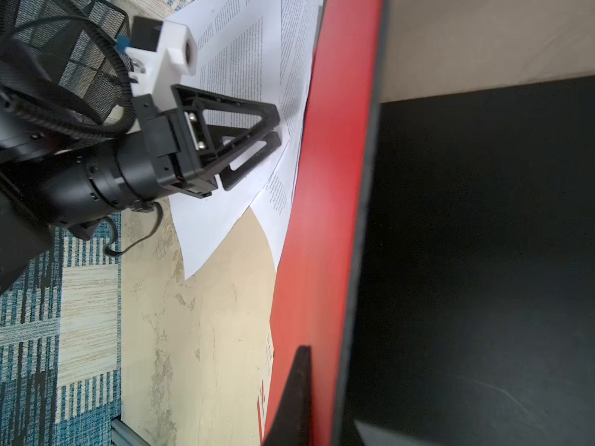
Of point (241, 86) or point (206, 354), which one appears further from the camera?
point (206, 354)

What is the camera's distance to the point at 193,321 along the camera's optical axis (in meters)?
0.418

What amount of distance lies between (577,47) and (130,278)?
77.2cm

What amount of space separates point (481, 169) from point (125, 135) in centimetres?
27.6

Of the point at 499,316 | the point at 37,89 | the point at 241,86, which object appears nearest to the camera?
the point at 499,316

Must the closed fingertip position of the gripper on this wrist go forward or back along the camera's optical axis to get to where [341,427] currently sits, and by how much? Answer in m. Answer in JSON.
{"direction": "back", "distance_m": 0.036}

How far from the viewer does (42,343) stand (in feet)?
1.979

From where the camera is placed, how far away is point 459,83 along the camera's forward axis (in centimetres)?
17.8

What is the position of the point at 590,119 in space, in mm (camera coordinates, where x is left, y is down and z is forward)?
(-169, -56, 133)

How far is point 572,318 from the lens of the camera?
136 millimetres

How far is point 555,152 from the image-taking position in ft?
0.468

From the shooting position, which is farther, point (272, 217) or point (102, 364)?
point (102, 364)

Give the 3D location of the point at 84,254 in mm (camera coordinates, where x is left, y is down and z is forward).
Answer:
(545, 76, 683)

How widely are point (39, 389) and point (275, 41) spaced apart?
82.0 cm

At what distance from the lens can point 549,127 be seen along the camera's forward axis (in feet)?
0.475

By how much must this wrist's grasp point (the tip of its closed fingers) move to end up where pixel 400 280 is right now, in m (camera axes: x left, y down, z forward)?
(-0.080, -0.006, 0.106)

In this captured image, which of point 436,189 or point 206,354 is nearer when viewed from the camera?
point 436,189

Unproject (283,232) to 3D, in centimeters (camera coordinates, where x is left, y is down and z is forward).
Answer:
(1.5, 1.1, 29.1)

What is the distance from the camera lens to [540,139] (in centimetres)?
14.8

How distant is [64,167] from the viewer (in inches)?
8.18

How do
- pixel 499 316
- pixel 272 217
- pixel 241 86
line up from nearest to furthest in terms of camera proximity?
pixel 499 316 → pixel 272 217 → pixel 241 86

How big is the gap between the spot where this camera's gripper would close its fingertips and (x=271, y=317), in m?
0.206

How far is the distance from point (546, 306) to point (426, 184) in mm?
102

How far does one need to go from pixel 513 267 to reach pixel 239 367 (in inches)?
12.57

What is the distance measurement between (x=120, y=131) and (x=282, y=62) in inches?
7.58

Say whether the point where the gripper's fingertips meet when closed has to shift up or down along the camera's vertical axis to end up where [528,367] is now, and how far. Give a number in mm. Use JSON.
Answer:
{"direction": "down", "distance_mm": 34}

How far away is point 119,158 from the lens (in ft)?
0.688
